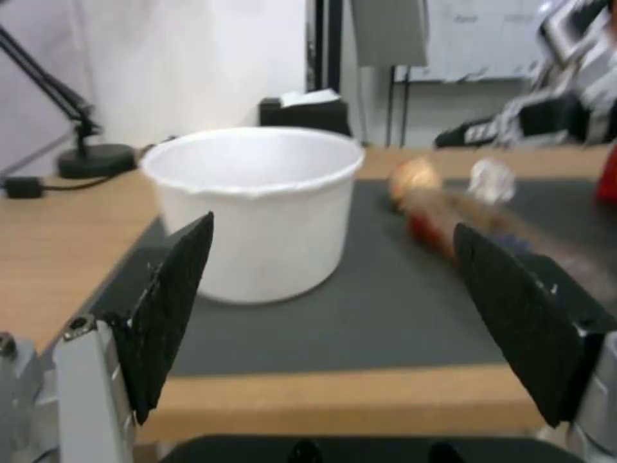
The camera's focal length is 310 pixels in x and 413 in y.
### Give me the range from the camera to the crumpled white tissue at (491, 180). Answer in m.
0.457 m

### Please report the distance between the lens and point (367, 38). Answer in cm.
193.2 cm

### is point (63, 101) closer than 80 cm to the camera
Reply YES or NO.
YES

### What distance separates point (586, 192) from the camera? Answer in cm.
50.9 cm

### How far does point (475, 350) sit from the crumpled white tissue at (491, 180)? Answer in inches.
11.0 in

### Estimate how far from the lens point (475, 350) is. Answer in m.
0.248 m

